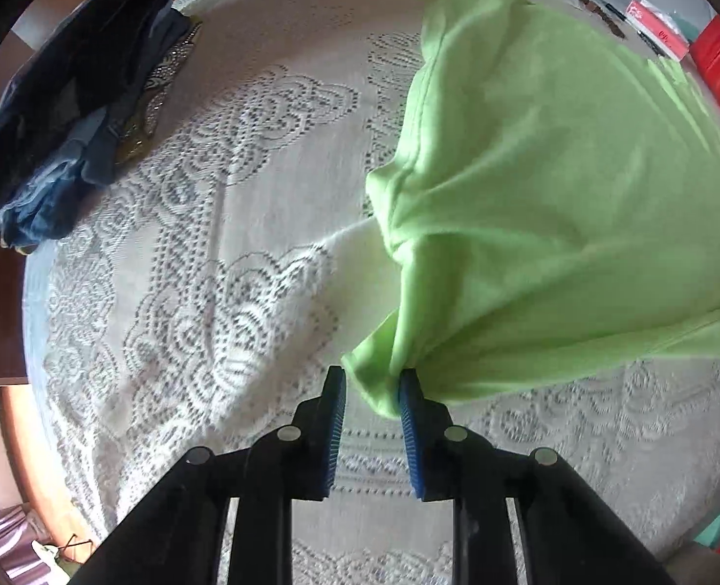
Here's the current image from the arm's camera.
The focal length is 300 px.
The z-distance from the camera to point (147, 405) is six inches.
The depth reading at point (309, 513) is five inches.
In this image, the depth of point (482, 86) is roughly six inches.
